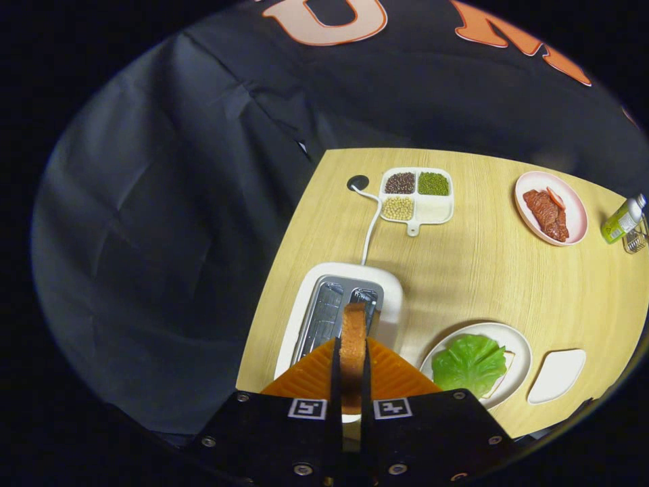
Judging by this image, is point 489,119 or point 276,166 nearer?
point 489,119

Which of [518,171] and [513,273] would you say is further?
[518,171]

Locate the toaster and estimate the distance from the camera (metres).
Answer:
[387, 297], 0.224 metres

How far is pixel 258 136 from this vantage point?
2.346 feet

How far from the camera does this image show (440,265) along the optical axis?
0.369 metres

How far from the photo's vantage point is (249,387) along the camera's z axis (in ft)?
1.279

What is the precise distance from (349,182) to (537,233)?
1.552ft

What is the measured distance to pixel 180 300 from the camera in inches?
25.52

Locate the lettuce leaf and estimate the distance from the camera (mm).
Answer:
[469, 364], 243 mm

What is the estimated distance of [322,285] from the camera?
272mm

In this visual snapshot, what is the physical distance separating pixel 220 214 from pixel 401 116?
0.735 m

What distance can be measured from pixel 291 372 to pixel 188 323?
79.8 centimetres

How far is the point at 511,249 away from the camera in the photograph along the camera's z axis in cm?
31.8

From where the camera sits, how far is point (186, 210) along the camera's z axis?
0.648 metres

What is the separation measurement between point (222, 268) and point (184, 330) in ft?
1.068

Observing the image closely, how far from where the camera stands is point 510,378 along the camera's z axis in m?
0.201

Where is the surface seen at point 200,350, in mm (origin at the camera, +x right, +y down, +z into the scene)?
(-511, 467, 683)

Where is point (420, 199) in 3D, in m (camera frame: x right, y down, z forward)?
(0.202, -0.111, 0.433)

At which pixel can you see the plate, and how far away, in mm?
(518, 338), 220 mm

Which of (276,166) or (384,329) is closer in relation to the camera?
(384,329)
